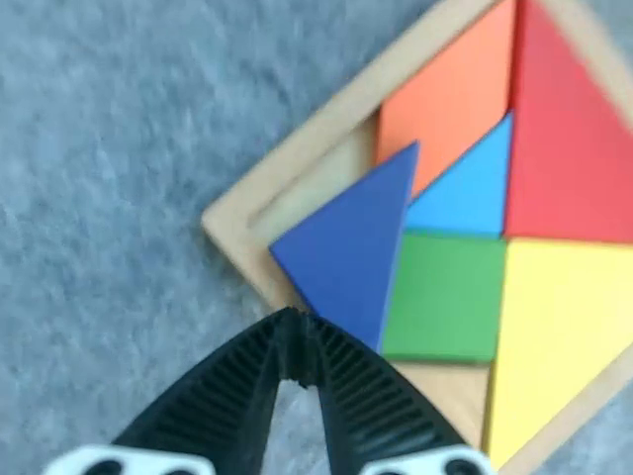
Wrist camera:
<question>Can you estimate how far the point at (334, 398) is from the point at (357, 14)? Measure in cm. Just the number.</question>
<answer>10.5</answer>
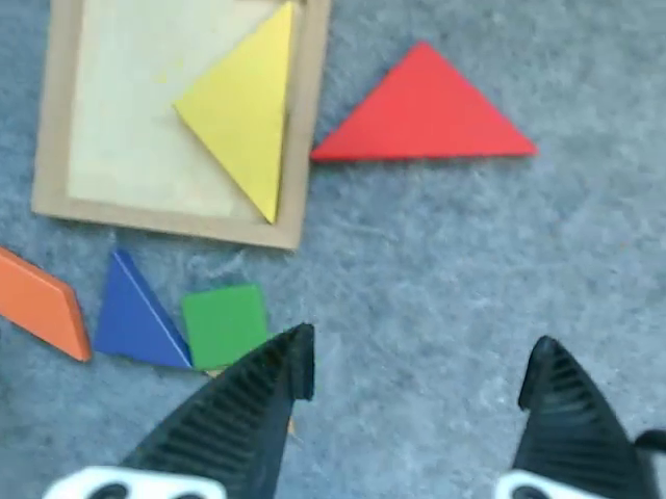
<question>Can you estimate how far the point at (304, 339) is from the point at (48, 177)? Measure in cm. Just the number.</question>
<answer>16.5</answer>
